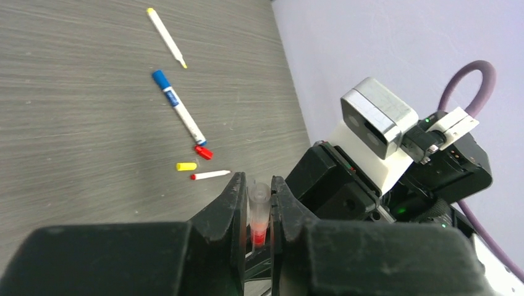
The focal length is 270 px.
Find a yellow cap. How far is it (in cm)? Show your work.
Position in the image: (182, 166)
Edges: (176, 167), (196, 167)
Span in the image = 196 - 176 = 20 px
Real span ≈ 3.3 cm
Depth = focal length * real span / span in the image = 270 * 3.3 / 20 = 44.5 cm
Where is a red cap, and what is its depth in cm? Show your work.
Position in the image: (202, 151)
Edges: (194, 147), (212, 157)
Span in the image = sqrt((212 - 194)^2 + (157 - 147)^2) = 21 px
Real span ≈ 3.5 cm
Depth = focal length * real span / span in the image = 270 * 3.5 / 21 = 45.0 cm
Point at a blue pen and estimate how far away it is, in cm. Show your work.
Position in the image: (159, 77)
Edges: (155, 71), (204, 144)
Span in the image = sqrt((204 - 155)^2 + (144 - 71)^2) = 88 px
Real span ≈ 14.1 cm
Depth = focal length * real span / span in the image = 270 * 14.1 / 88 = 43.3 cm
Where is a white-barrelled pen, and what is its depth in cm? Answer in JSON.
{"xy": [153, 15], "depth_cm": 45.4}
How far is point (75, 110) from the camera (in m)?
0.341
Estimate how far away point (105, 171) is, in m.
0.350
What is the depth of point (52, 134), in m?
0.317
